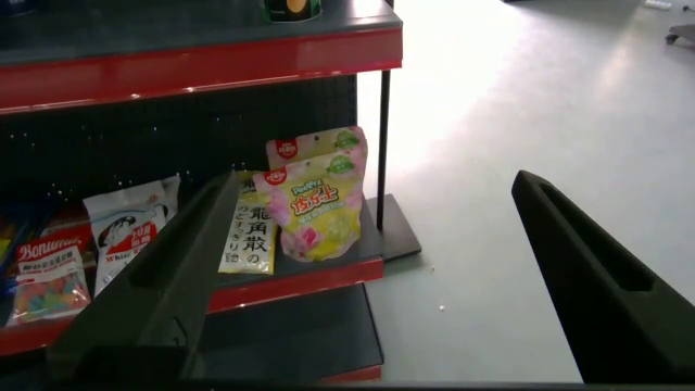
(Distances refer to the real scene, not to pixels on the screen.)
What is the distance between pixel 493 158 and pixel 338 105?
1.192 metres

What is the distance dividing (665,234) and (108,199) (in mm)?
1916

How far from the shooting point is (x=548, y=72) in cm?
220.2

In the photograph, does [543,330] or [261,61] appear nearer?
[261,61]

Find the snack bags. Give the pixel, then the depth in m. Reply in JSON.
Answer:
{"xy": [310, 201], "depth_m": 0.587}

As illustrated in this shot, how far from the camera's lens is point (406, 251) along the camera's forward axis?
4.278 feet

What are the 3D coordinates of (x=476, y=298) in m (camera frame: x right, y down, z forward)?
(0.448, 0.350, 1.248)

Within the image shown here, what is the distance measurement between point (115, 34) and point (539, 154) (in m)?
1.816

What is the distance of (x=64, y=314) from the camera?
23.37 inches

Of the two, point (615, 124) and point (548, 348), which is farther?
point (615, 124)

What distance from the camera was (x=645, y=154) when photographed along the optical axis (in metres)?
1.757

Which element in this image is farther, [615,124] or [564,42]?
[564,42]

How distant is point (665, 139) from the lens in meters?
1.837

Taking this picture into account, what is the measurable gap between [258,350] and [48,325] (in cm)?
48.2

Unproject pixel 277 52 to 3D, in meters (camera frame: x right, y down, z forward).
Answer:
(-0.068, -0.141, 0.343)

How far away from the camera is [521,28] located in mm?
2580

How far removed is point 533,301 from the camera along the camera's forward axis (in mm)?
1242

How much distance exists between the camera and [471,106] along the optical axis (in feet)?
6.452
